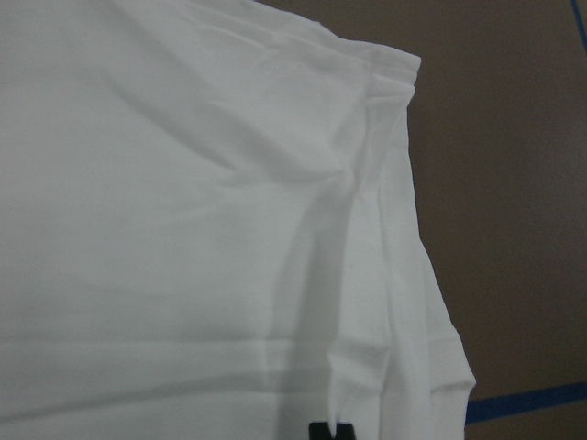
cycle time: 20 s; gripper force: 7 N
1. Hey, which is nearer the camera, pixel x=566, y=214 or the cloth seen at x=184, y=229?
The cloth seen at x=184, y=229.
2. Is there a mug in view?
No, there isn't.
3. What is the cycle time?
20 s
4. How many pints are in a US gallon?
8 pints
5. distance from camera to pixel x=21, y=293?
Approximately 138 millimeters.
6. How far does pixel x=296, y=28 lie from the point of view of this shot?
Approximately 232 millimeters.
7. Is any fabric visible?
Yes, a white piece of fabric covers much of the view.
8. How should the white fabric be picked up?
Pinch a raised fold or an edge gently and lift it slowly.
